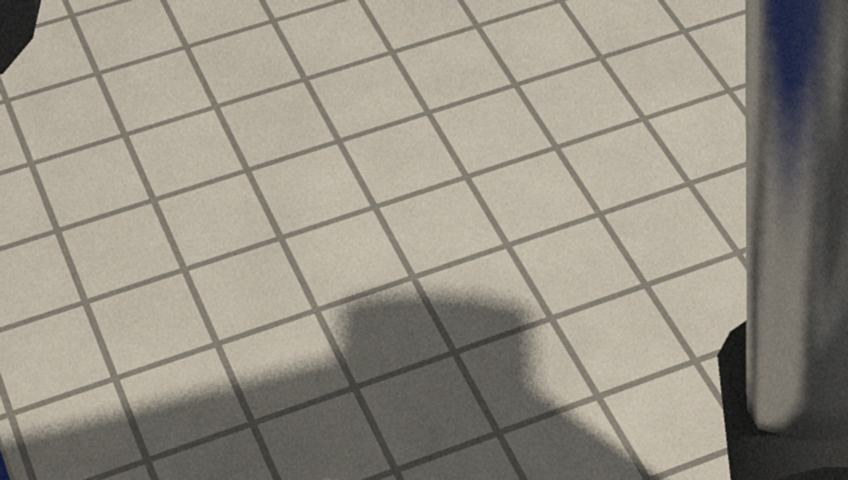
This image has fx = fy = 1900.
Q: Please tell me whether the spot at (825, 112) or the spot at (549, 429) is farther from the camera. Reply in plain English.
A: Comparing the spot at (549, 429) and the spot at (825, 112), the more distant object is the spot at (549, 429).
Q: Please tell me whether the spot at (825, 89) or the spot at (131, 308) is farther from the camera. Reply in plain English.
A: Comparing the spot at (131, 308) and the spot at (825, 89), the more distant object is the spot at (131, 308).
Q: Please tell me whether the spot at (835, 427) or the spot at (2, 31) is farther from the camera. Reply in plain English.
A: Comparing the spot at (2, 31) and the spot at (835, 427), the more distant object is the spot at (835, 427).
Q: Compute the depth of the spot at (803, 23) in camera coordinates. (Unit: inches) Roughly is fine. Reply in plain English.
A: The spot at (803, 23) sits 20 inches from the camera.
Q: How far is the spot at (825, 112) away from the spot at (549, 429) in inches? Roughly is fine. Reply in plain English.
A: In the real scene, the spot at (825, 112) and the spot at (549, 429) are separated by 15 inches, point to point.
